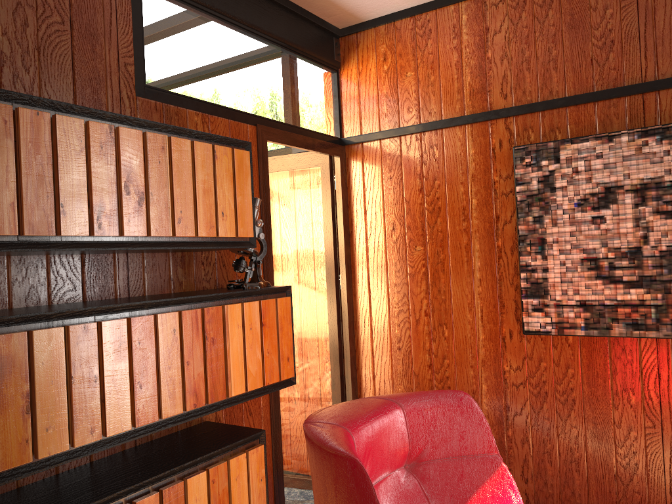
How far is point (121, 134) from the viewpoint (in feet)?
5.40

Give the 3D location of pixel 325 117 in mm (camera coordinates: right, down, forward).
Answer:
(-59, -730, 3150)

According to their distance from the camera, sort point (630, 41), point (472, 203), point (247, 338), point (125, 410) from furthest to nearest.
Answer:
1. point (472, 203)
2. point (630, 41)
3. point (247, 338)
4. point (125, 410)

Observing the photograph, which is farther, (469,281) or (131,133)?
(469,281)

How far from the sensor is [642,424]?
247 cm

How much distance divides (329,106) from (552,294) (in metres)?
1.53

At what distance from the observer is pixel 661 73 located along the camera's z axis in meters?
2.41

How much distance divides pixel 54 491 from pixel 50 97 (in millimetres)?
1168

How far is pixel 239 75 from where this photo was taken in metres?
2.59

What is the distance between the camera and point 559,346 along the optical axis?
265 centimetres

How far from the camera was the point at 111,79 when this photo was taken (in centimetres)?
200

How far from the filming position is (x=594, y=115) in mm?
2551

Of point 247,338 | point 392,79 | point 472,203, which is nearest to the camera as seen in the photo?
point 247,338

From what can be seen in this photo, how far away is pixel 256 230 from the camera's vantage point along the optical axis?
228 centimetres

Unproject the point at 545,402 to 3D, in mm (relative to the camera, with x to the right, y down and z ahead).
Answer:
(967, 695, 2684)

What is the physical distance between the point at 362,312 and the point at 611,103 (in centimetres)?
159

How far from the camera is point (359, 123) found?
320 centimetres

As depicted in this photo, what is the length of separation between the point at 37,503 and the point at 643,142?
8.20 ft

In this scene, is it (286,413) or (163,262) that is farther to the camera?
(286,413)

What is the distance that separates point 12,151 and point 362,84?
2.13 meters

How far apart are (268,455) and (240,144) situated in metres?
1.38

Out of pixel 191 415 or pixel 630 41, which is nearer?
pixel 191 415

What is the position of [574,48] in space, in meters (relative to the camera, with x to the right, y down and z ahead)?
(1.06, -0.90, 2.59)
